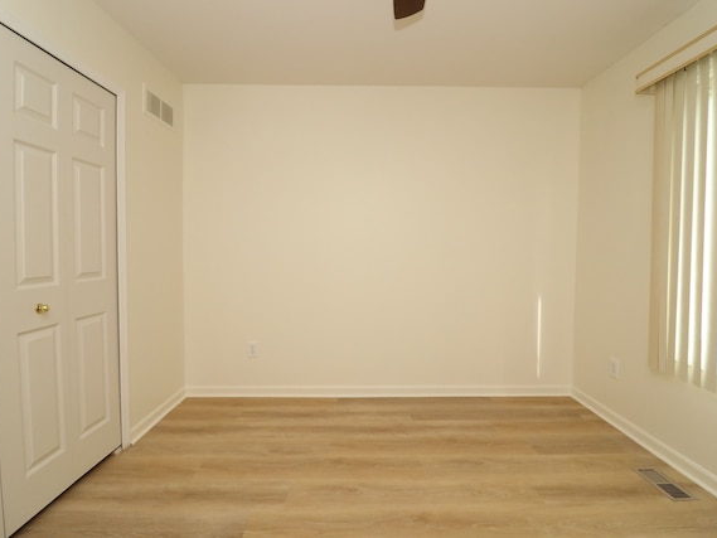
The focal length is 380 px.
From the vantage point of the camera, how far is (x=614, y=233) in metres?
2.76

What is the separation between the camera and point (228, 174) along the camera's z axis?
3.22 metres

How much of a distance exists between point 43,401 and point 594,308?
3609mm

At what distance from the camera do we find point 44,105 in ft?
5.94

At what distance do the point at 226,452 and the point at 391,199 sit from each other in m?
2.25

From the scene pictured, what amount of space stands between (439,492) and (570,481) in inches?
29.4

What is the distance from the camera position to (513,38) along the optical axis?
2447mm

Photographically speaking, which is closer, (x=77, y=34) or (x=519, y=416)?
(x=77, y=34)

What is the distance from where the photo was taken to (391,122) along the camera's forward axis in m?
3.21

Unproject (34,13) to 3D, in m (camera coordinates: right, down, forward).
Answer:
(-1.48, -1.17, 1.75)

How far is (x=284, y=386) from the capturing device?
10.8 ft

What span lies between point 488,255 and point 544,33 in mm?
1641

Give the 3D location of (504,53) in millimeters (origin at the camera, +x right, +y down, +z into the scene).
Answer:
(1033, -1521, 2636)

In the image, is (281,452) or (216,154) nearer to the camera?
(281,452)

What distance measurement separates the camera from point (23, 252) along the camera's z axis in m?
1.71

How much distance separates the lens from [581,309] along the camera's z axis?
3164mm

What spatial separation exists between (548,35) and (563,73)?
64 centimetres

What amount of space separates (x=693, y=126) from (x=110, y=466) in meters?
3.85

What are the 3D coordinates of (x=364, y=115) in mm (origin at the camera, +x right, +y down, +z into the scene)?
(57, -1312, 3206)

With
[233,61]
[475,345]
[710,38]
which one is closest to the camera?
[710,38]

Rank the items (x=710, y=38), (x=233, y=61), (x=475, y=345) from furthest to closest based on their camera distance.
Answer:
(x=475, y=345)
(x=233, y=61)
(x=710, y=38)

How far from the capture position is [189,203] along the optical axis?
127 inches

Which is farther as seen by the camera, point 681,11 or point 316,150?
point 316,150
